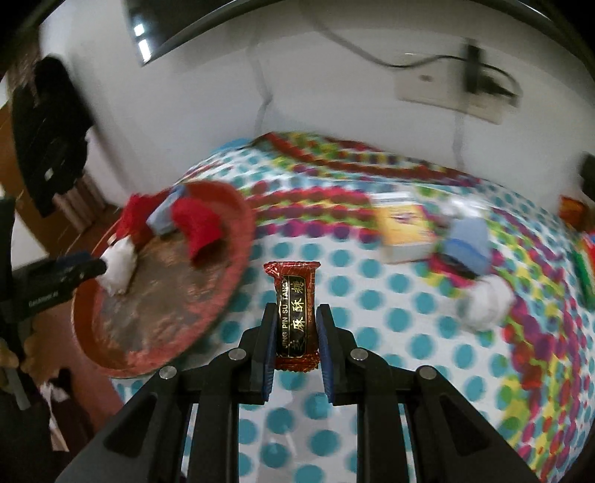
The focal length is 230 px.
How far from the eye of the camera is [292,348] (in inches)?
4.13

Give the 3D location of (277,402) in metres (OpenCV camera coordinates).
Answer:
(-0.016, 0.123, 0.158)

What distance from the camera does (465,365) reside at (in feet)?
0.466

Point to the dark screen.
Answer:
[143,39]

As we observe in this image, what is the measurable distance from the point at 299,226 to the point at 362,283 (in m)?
0.111

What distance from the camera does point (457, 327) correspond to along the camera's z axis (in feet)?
0.547

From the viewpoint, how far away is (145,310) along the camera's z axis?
23.8 centimetres

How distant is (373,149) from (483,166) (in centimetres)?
20.4

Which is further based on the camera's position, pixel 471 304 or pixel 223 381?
pixel 471 304

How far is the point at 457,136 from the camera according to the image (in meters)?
0.264

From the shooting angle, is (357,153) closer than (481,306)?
No

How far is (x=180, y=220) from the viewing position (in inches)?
10.60

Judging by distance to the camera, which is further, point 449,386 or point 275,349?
point 275,349

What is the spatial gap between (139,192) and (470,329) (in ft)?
4.981

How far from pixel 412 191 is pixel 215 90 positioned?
468 mm

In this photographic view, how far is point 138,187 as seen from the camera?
3.450 ft

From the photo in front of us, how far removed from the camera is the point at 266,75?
13.32 inches

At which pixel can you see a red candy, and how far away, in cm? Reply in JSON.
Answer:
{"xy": [296, 316], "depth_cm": 10.9}

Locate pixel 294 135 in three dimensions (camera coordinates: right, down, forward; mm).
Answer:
(-4, -221, 393)

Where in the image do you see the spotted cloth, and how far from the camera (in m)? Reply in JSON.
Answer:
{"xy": [372, 334], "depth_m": 0.183}
